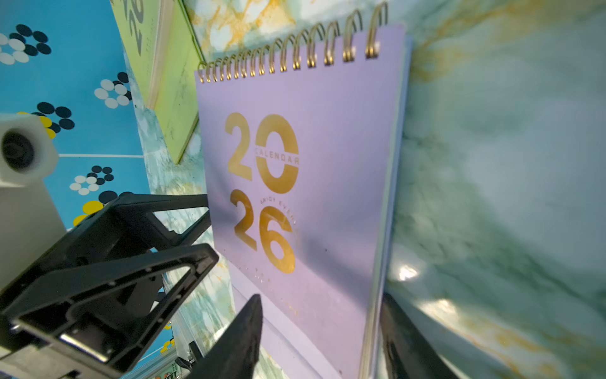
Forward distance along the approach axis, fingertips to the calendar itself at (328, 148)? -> 0.7 in in the pointing direction.
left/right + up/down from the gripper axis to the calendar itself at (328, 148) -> Move the gripper 0.2 in to the right and 2.5 in up.
